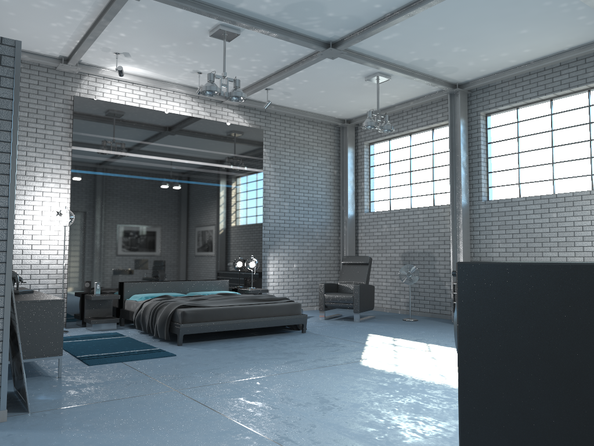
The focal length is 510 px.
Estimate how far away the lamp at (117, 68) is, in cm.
749.3
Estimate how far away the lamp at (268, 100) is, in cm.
901.9
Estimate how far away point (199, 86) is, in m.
8.189
